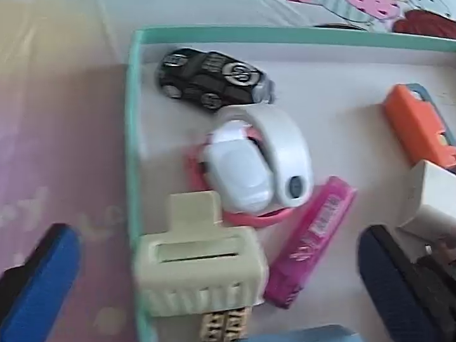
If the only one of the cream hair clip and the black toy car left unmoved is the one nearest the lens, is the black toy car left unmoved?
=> no
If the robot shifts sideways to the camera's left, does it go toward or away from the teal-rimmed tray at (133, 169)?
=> toward
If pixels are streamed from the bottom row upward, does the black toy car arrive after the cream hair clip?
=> yes
